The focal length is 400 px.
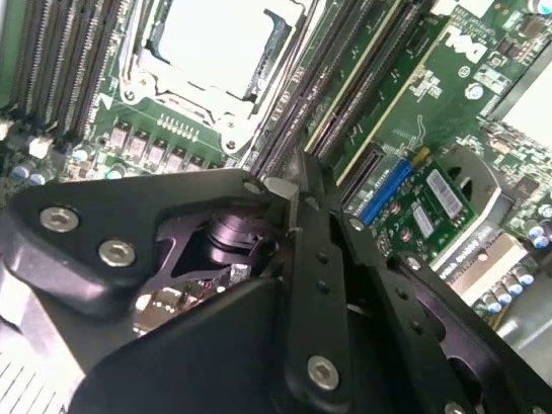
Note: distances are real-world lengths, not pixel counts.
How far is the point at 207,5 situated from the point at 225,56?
22 millimetres

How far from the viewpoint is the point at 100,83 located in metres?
0.20

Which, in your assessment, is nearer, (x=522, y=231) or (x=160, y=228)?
(x=160, y=228)

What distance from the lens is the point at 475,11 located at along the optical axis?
6.85 inches

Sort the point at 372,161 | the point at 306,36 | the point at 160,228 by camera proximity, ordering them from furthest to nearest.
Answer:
the point at 372,161
the point at 306,36
the point at 160,228

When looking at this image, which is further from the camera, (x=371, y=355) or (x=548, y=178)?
(x=548, y=178)

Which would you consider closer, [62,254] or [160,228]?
[62,254]

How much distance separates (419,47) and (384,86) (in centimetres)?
2.4

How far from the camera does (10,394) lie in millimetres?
182

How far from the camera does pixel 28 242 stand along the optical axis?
0.216 ft

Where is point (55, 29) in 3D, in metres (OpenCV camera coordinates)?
(-0.102, -0.082, 0.184)

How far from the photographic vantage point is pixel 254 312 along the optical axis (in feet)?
0.26

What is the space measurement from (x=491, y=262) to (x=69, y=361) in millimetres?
233

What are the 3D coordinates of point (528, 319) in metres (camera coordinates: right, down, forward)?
(0.158, 0.070, 0.248)

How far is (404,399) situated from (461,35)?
169mm

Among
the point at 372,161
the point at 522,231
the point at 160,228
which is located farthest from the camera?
the point at 522,231

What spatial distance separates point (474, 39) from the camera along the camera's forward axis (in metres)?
0.18

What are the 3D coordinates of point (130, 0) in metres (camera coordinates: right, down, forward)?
(-0.065, -0.092, 0.176)

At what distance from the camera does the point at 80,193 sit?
0.08m

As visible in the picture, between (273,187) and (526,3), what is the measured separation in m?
0.14

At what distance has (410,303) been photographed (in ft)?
0.30

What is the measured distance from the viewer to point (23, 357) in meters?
0.08

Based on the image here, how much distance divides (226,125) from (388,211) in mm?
95
